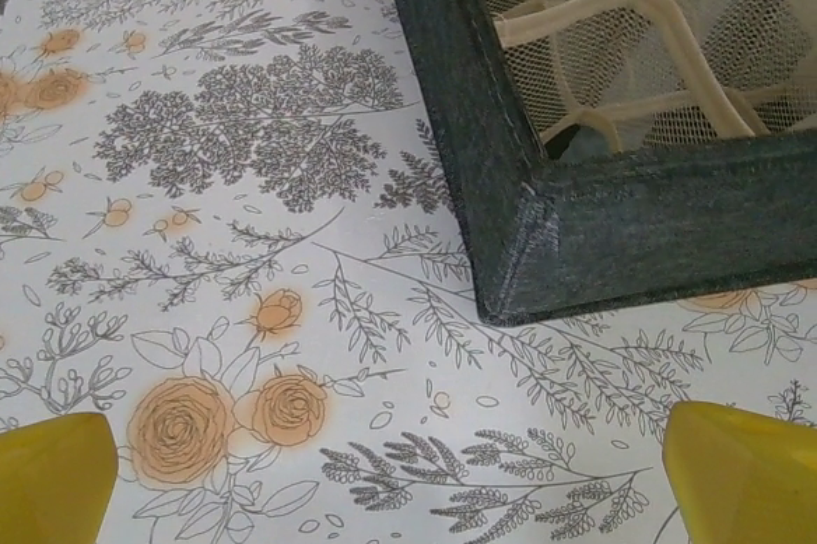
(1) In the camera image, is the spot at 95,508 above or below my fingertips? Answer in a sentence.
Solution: In the camera image, the spot at 95,508 is below the fingertips.
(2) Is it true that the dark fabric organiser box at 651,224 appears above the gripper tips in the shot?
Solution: Yes.
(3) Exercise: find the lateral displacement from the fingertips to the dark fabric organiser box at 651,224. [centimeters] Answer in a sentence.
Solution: Relative to the jaws, the side-to-side position of the dark fabric organiser box at 651,224 is 7.5 centimeters right.
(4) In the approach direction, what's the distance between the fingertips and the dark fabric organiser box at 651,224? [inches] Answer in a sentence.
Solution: The forward offset of the dark fabric organiser box at 651,224 from the gripper's fingertips along the tool axis is 2.6 inches.
